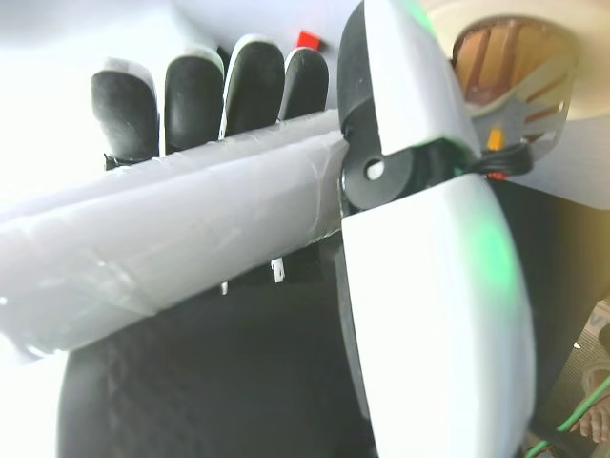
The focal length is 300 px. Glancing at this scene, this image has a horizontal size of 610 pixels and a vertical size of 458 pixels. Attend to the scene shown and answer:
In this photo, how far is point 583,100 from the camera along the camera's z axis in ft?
0.51

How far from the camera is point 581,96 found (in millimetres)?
152
